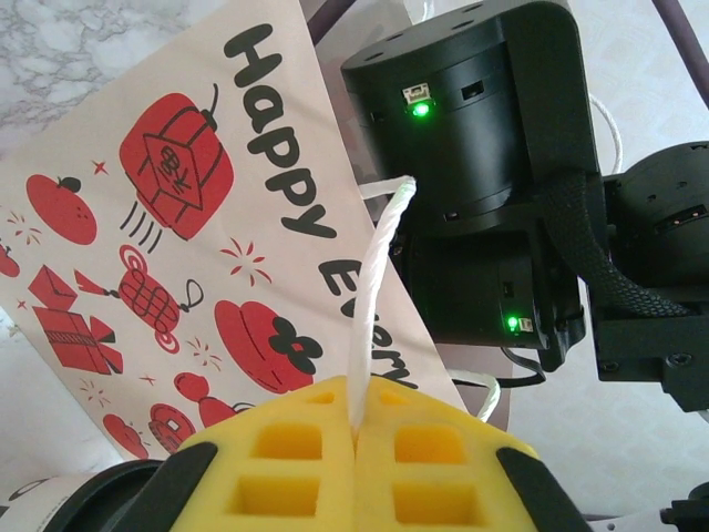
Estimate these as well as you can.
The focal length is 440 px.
The distance from the camera to the spot at pixel column 147, row 33 is 40.4 centimetres.
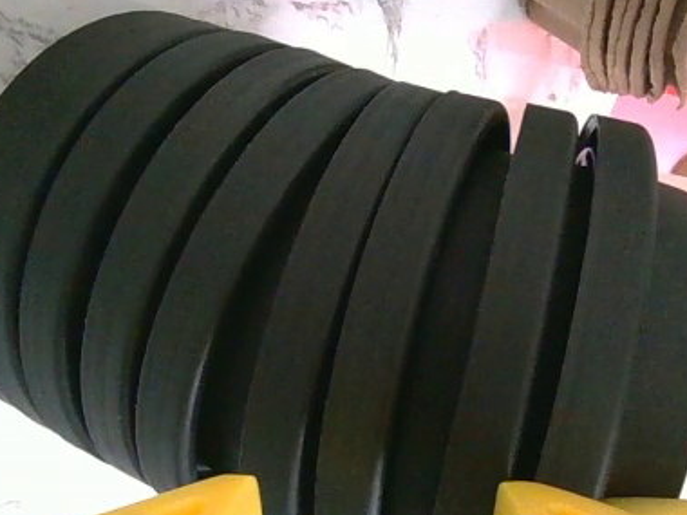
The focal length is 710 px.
The distance from the camera to the spot at pixel column 319, row 80 is 12.0 centimetres.
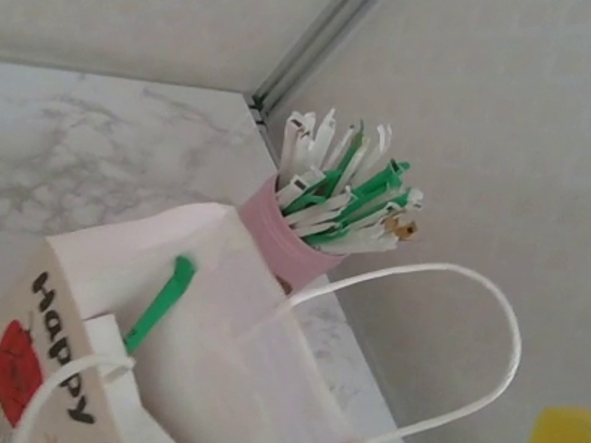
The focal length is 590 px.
The distance from the camera to the spot at pixel column 163, row 403 is 37.7 centimetres.
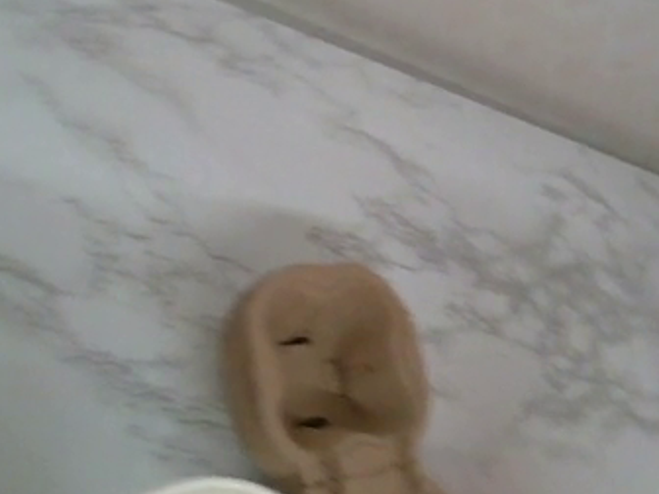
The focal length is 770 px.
The distance from the camera to the spot at pixel column 487, row 38 is 61.8 centimetres.
